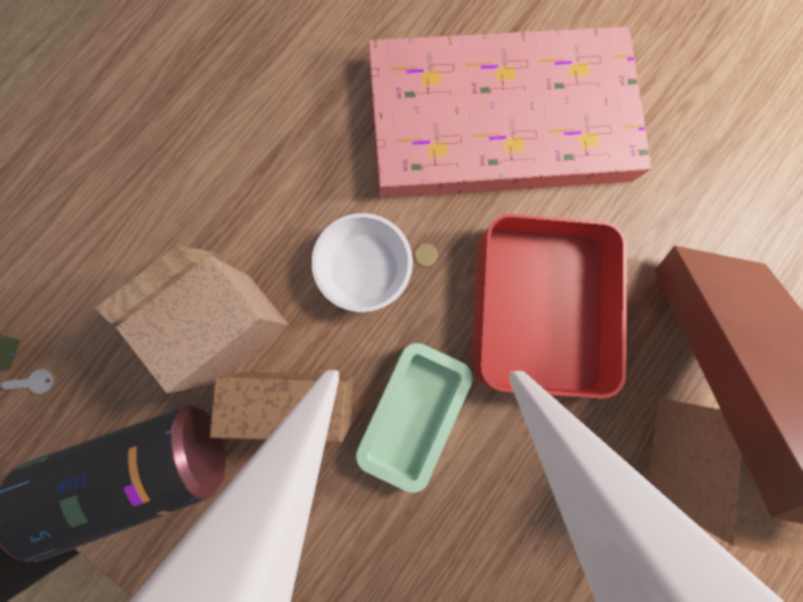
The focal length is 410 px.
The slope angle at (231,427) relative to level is 0°.
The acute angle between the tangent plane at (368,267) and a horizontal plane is 0°.
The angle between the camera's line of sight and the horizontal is 83°.
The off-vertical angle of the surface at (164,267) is 77°.
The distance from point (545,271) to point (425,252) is 0.102 metres.
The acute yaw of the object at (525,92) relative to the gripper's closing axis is 5°.
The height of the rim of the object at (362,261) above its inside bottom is 0.021 metres.
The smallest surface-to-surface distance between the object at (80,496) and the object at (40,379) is 0.053 metres.
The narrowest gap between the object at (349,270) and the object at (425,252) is 0.015 metres.
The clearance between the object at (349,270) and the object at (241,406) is 0.050 metres.
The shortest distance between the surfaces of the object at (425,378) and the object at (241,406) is 0.013 metres.
